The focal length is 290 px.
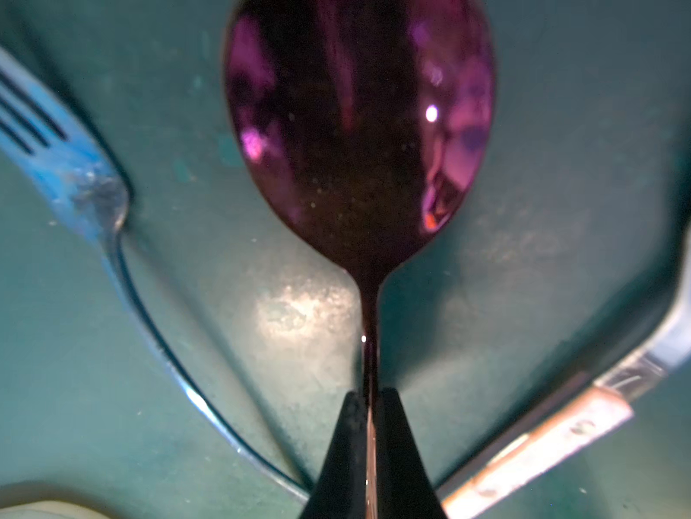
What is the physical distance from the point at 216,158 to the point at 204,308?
44mm

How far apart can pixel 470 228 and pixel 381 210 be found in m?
0.023

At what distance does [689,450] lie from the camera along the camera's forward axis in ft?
0.303

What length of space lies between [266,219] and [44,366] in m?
0.110

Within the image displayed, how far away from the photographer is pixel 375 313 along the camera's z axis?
80 mm

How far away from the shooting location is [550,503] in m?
0.117

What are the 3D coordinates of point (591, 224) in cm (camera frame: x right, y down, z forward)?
(5.6, -0.7, 6.3)

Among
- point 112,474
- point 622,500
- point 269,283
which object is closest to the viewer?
point 269,283

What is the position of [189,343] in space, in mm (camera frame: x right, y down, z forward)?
(-51, 25, 99)

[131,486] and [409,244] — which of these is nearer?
[409,244]

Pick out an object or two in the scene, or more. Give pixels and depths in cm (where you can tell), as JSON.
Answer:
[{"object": "glossy purple metal spoon", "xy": [359, 126]}, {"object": "blue metal fork", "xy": [61, 161], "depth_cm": 7.2}]

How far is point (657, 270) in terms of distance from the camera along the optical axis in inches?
2.58

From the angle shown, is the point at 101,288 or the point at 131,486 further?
the point at 131,486

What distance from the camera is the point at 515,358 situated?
84mm

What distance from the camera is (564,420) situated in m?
0.080

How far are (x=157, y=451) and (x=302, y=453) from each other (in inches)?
2.63

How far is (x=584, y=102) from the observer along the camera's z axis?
0.172ft

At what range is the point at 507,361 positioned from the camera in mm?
85
